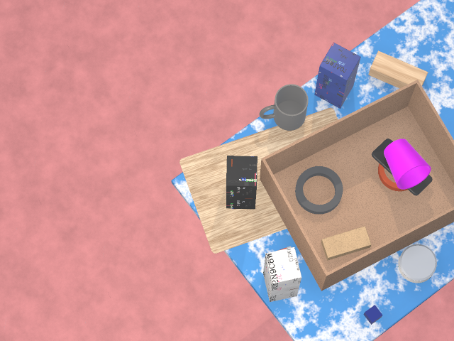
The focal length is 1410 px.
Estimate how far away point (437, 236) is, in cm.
325.0
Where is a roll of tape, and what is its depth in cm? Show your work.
Location: (318, 172)
Edge pixels: (295, 186), (342, 194)
Apparent span = √((342 - 295)² + (194 - 186)²) = 48 px
Physical span ≈ 10.8 cm
Depth = focal length × physical span / apparent span = 1410 × 10.8 / 48 = 317.3 cm
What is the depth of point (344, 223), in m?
3.255
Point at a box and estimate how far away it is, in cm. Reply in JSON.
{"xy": [281, 274], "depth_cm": 300.5}
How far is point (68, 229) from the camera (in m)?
4.098
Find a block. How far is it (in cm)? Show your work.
Location: (395, 71)
Edge pixels: (393, 84), (403, 61)
Apparent span = √((403 - 393)² + (84 - 61)²) = 25 px
Physical span ≈ 6.1 cm
Depth = focal length × physical span / apparent span = 1410 × 6.1 / 25 = 344.0 cm
